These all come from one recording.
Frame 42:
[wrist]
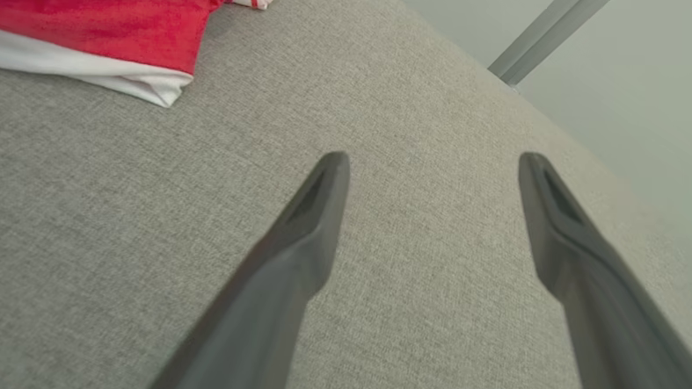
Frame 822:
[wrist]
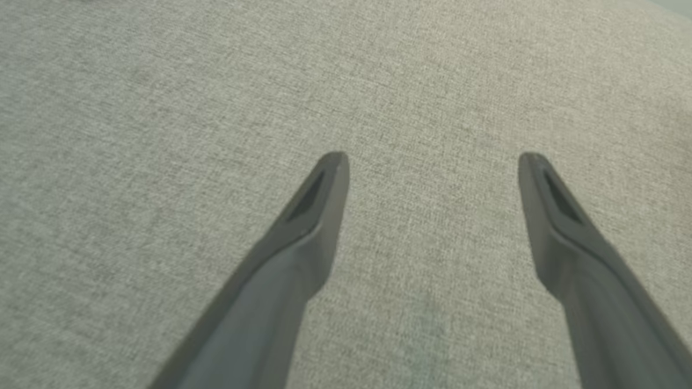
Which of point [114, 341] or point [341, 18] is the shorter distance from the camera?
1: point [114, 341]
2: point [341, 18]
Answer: 1: point [114, 341]
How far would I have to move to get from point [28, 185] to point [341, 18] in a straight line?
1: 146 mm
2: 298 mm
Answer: 1: 146 mm
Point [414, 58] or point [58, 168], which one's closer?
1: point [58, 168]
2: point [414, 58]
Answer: 1: point [58, 168]
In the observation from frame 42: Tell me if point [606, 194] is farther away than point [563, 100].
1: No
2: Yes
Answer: 1: No
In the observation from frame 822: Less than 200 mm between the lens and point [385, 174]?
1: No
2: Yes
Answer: 2: Yes
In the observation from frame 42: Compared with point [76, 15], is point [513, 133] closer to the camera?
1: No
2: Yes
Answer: 1: No
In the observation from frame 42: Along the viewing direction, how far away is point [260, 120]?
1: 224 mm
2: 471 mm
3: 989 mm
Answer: 1: 224 mm
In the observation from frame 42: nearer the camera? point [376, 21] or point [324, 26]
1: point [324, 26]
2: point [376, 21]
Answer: 1: point [324, 26]
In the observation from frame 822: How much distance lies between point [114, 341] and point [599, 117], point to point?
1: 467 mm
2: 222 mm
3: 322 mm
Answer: 2: 222 mm
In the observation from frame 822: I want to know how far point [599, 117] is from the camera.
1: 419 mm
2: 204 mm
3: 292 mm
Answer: 2: 204 mm
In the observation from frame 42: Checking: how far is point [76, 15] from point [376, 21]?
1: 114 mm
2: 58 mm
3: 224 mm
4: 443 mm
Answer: 3: 224 mm
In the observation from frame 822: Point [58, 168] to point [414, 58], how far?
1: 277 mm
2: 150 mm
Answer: 2: 150 mm
